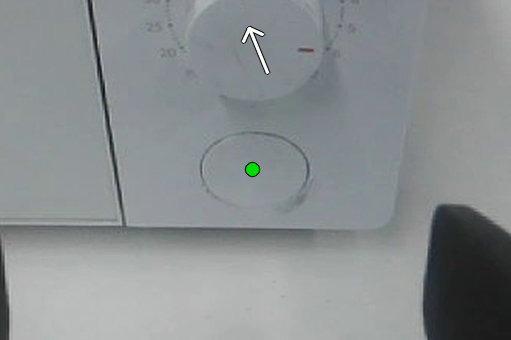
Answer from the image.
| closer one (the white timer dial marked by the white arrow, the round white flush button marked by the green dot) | The white timer dial. |
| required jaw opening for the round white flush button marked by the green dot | 3.5 centimetres. |
